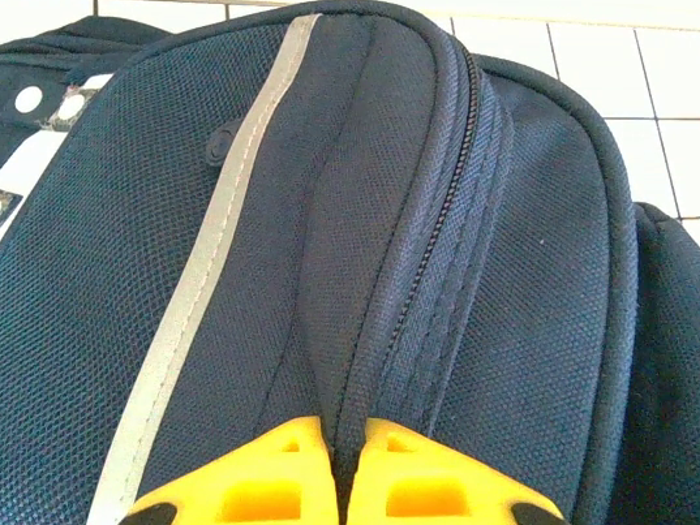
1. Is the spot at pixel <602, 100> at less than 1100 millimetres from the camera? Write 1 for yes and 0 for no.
1
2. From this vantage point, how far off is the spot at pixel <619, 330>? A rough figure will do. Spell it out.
one hundred ten millimetres
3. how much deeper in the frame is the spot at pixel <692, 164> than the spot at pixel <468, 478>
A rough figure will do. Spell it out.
four hundred thirty-three millimetres
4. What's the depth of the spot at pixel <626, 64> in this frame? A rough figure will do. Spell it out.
five hundred seven millimetres
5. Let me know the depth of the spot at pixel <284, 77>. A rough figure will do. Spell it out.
one hundred thirty-eight millimetres
